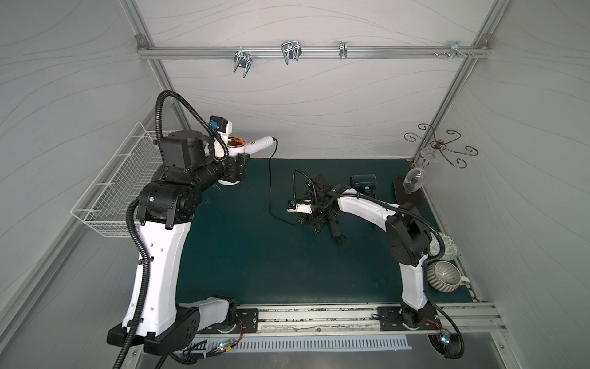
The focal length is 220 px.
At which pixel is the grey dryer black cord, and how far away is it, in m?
(317, 231), 0.955 m
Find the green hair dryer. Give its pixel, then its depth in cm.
(370, 180), 106.5 cm
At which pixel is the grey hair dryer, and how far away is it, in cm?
(332, 213), 97.7 cm
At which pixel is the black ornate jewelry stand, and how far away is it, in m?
(436, 151), 0.852 m
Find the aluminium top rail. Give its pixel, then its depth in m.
(484, 52), 0.804 m
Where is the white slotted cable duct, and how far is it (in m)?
(241, 344), 0.710 m
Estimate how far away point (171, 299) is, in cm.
38.8
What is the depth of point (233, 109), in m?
1.036
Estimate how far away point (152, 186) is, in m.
0.381
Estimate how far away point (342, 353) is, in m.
0.707
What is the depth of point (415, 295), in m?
0.618
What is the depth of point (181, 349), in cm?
40.5
